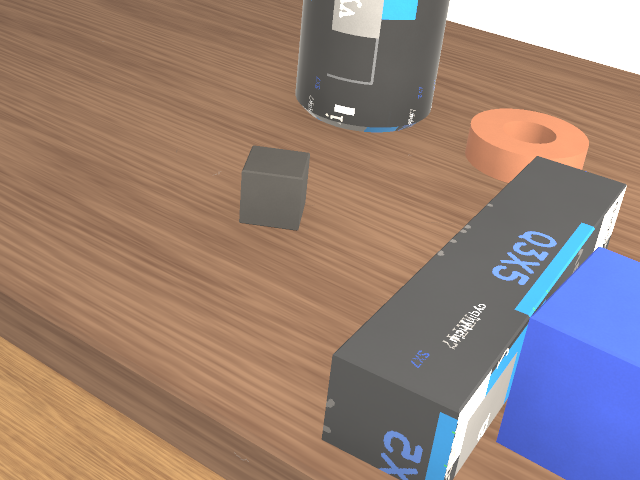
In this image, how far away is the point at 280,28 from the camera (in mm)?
697

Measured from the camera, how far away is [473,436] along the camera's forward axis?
0.301 metres

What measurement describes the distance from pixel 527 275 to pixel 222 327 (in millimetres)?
125

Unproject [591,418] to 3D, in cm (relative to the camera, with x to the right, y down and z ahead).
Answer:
(8.9, 5.9, 28.5)

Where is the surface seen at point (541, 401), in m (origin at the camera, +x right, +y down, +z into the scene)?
(0.075, 0.055, 0.294)

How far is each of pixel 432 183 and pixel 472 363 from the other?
213 millimetres

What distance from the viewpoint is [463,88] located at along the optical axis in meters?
0.620

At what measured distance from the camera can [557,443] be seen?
0.975 ft

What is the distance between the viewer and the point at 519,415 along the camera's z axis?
0.992 feet

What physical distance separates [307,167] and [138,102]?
0.537 ft

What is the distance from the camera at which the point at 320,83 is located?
20.81 inches

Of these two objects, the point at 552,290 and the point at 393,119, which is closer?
the point at 552,290

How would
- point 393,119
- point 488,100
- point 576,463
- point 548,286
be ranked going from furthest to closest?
point 488,100 > point 393,119 > point 548,286 > point 576,463

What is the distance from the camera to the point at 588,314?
0.944 feet

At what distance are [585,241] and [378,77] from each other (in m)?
0.193

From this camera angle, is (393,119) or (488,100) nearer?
(393,119)

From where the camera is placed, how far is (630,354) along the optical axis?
0.271 m
